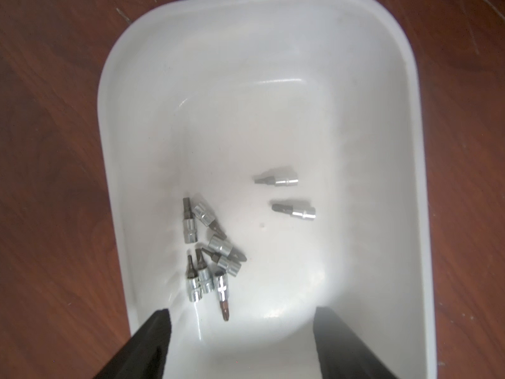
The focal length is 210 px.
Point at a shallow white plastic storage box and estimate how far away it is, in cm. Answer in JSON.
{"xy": [241, 88], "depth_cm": 17.2}
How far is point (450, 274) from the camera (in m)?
0.181
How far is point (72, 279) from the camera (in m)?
0.186
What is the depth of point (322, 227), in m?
0.178
